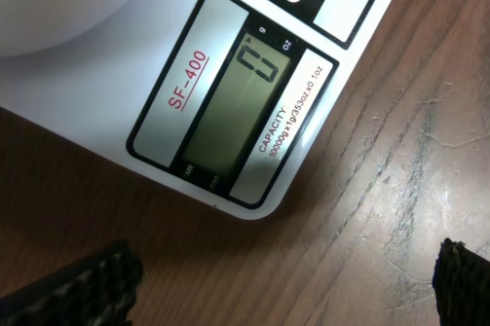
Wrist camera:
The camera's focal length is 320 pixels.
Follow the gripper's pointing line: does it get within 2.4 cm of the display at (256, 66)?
No.

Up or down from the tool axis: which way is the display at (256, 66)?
Up.

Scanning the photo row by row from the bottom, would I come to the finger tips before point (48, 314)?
No.

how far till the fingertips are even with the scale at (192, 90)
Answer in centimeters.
4.3 cm.

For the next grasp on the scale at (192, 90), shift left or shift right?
Left.

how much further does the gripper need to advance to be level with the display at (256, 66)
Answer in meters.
0.050 m.

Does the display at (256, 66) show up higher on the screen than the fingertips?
Yes.

